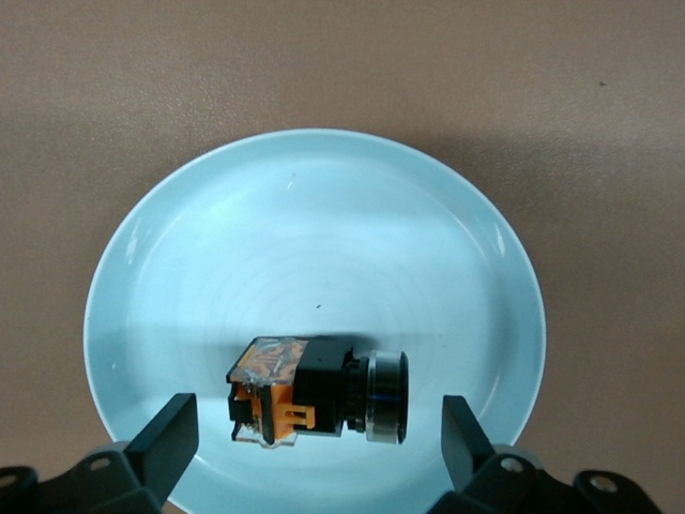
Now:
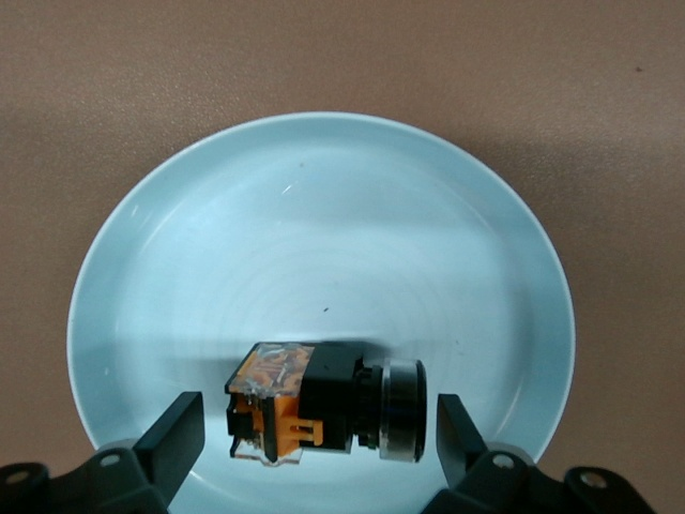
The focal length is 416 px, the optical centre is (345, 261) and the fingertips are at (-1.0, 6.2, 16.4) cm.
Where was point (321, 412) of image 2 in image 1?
[314, 399]
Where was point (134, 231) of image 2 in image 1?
[143, 237]
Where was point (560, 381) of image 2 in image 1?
[534, 372]
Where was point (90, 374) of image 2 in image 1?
[103, 367]
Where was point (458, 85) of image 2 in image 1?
[436, 99]
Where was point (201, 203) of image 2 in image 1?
[203, 211]
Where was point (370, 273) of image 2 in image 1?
[359, 273]
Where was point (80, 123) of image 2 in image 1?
[93, 139]
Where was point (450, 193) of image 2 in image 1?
[430, 199]
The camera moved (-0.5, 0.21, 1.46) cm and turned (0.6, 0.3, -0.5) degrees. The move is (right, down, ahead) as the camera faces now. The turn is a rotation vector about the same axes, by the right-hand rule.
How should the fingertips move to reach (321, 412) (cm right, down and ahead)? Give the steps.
Match in image 1: (314, 399)
Lens distortion: small
Without the rotation = (314, 399) rotated by (-0.6, -0.3, 0.5) degrees = (310, 404)
Disparity in x = 310 − 321 = -11 px
Pixels from centre = 310 − 345 = -35 px
Depth = (focal length × move right − pixels from centre × move ahead) ÷ disparity = (416 × (-0.5) − (-35) × 1.46) ÷ (-11) = (-208 − (-51.1)) ÷ (-11) = -156.9 ÷ (-11) = 14.3 cm
Right of the camera = (x − centre x) × depth ÷ focal length = (321 − 345) × 14.3 ÷ 416 = -0.8 cm
Down from the camera = (y − centre y) × depth ÷ focal length = (412 − 261) × 14.3 ÷ 416 = 5.2 cm
Offset = (right, down, depth) − fingertips = (-0.8, 5.2, 14.3) − (-1.0, 6.2, 16.4) = (0.2, -1.0, -2.1) cm
Would the fingertips close on that exact spot? maybe
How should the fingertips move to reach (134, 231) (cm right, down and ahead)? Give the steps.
Match in image 1: (143, 237)
Lens distortion: small
Without the rotation = (143, 237) rotated by (-0.6, -0.3, 0.5) degrees = (141, 240)
Disparity in y = 240 − 231 = 9 px, too small to triangulate
Estimated depth ≈ 14.4 cm
Right of the camera = (x − centre x) × depth ÷ focal length = (134 − 345) × 14.4 ÷ 416 = -7.3 cm
Down from the camera = (y − centre y) × depth ÷ focal length = (231 − 261) × 14.4 ÷ 416 = -1.0 cm
Offset = (right, down, depth) − fingertips = (-7.3, -1.0, 14.4) − (-1.0, 6.2, 16.4) = (-6.3, -7.2, -2.0) cm
Would the fingertips close on that exact spot? no
